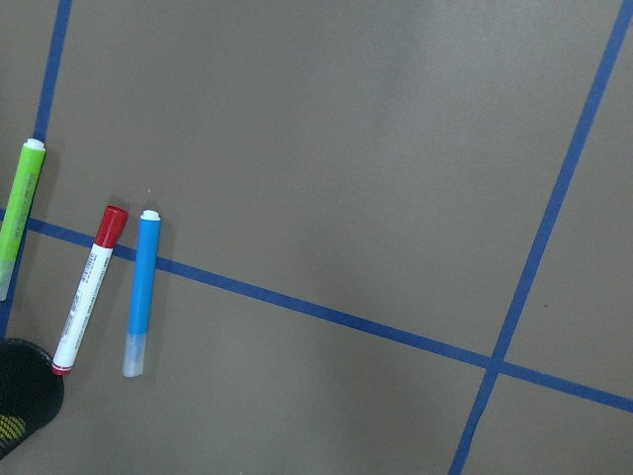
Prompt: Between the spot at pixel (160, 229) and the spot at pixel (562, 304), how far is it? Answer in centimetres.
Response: approx 31.8 centimetres

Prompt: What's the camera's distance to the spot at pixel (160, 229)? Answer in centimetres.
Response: I'd say 36.2 centimetres.

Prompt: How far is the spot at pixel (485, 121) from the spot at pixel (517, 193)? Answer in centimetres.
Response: About 6.0 centimetres apart.

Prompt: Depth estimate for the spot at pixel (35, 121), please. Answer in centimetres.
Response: Close to 35.8 centimetres.

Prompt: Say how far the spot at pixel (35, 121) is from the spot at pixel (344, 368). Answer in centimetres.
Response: I'd say 31.4 centimetres.

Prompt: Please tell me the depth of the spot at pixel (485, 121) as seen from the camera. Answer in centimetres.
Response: Looks like 33.9 centimetres.

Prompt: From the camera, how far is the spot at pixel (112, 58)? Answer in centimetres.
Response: That's 34.9 centimetres.

